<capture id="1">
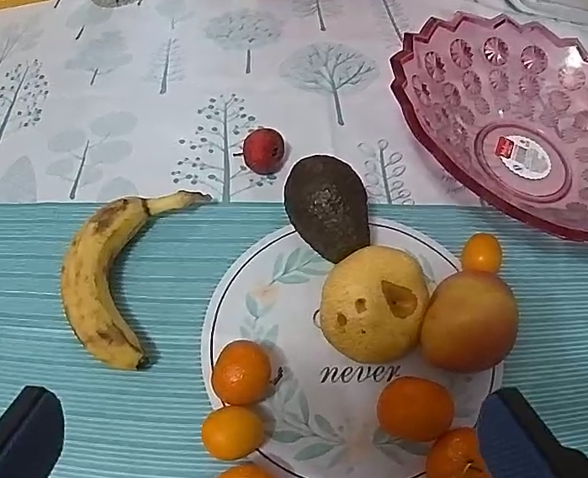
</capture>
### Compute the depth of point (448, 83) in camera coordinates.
45.0 cm

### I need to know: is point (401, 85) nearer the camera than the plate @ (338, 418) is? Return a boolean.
false

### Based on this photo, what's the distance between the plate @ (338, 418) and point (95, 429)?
15.3 cm

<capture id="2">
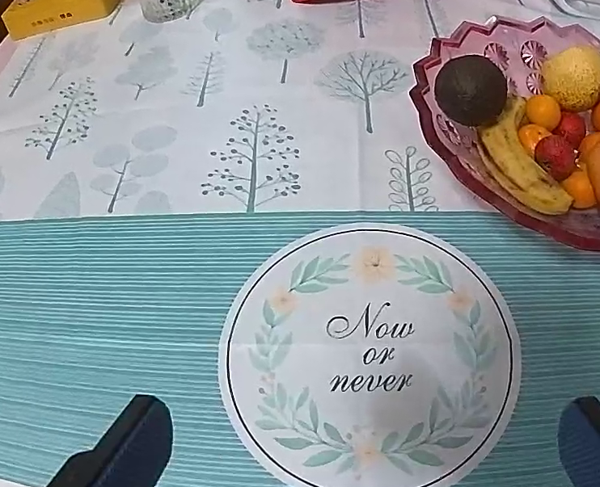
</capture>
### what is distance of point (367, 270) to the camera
35.9 cm

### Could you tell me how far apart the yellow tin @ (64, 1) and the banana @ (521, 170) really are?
63.5 cm

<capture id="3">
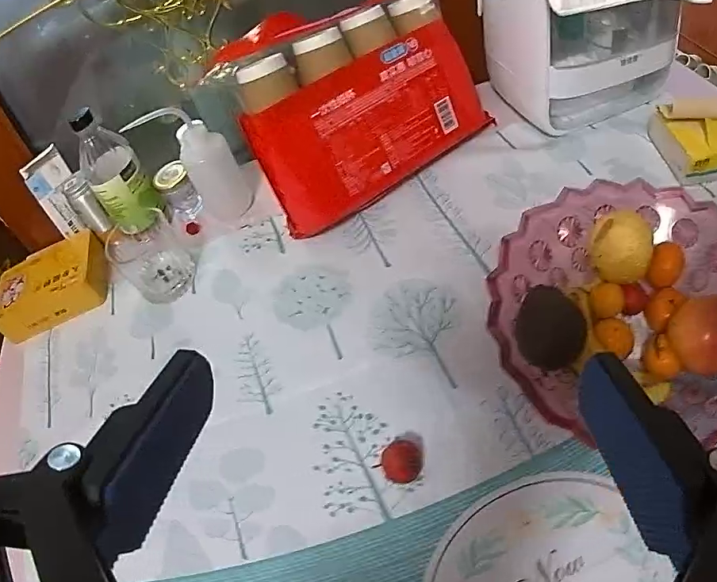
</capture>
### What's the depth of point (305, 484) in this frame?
40.0 cm

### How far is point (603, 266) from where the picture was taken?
38.3 cm

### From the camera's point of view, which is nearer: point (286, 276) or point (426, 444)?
point (426, 444)

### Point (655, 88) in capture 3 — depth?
56.3 cm

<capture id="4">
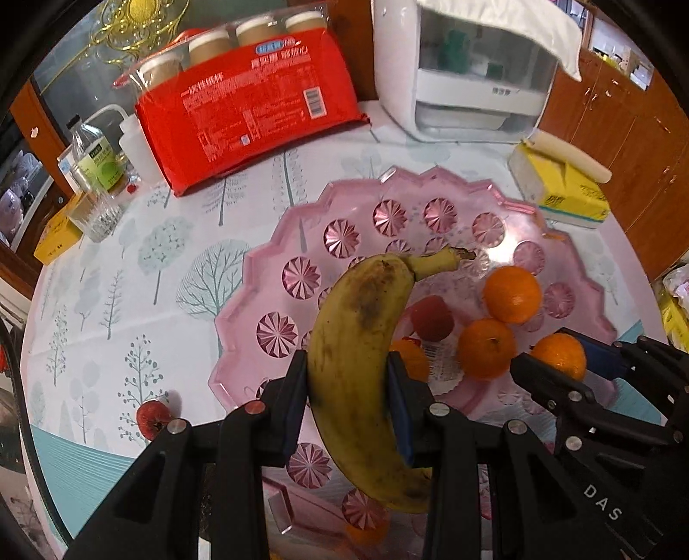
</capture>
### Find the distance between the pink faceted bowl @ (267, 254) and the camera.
16.7 cm

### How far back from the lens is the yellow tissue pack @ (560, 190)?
21.0 cm

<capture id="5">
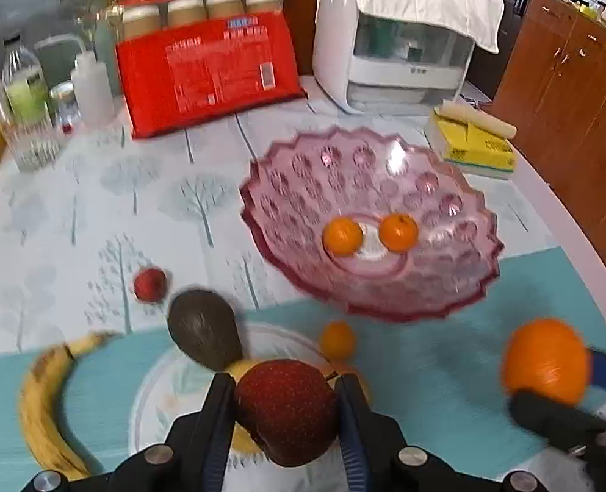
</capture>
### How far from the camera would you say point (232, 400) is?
10.0 cm

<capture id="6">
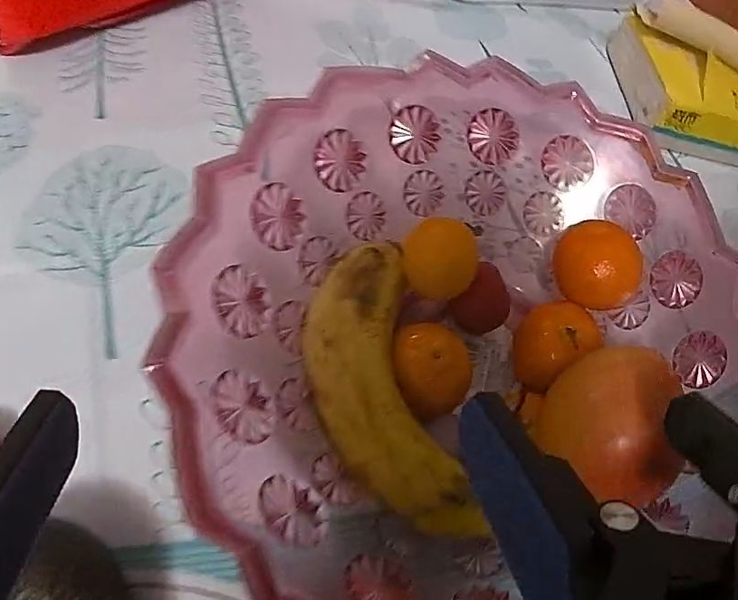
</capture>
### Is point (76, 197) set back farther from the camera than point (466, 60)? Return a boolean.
false

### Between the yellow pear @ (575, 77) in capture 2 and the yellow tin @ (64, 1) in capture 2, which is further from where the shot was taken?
the yellow tin

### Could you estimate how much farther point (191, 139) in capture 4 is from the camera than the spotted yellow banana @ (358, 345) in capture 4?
13.8 cm

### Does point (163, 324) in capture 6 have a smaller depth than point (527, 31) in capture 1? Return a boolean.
true

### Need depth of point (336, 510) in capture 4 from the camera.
10.6 cm

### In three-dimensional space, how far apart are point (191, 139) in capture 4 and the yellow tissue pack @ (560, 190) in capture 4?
43.9 cm

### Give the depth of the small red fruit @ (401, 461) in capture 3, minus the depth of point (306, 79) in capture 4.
11.6 cm

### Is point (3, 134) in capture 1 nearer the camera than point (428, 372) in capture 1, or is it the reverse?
point (428, 372) in capture 1

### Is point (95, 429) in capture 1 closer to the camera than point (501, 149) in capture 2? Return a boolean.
true

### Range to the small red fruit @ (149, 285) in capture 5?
33.0 cm

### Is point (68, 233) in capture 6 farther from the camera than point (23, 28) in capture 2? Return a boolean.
false

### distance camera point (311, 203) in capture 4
18.1 cm

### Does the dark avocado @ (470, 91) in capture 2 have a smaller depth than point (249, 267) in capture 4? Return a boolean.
false

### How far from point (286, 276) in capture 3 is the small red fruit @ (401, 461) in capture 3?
25.3 cm

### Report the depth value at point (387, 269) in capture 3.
51.3 cm

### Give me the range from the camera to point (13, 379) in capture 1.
30.6 cm

